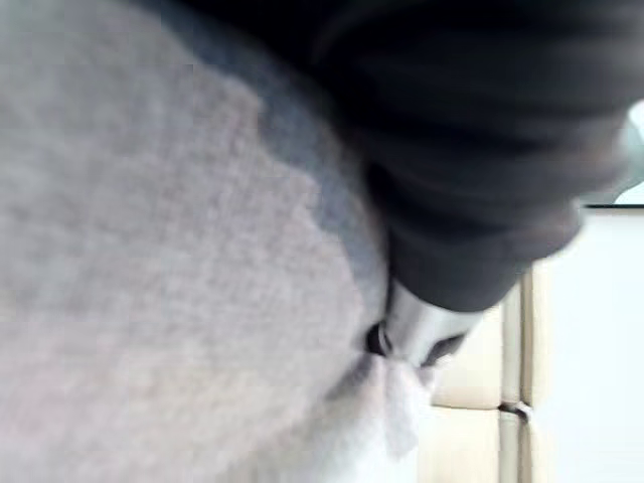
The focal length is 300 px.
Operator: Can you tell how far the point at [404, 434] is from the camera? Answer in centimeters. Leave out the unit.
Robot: 9.3
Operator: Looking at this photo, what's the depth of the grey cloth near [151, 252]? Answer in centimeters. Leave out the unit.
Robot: 5.5
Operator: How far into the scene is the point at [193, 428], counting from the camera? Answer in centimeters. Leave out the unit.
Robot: 6.3
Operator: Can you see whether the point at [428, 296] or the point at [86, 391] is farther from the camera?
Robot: point at [428, 296]
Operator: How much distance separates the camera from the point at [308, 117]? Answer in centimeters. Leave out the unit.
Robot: 6.6
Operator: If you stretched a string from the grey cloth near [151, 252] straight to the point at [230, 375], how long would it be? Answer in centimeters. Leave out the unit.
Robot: 3.3
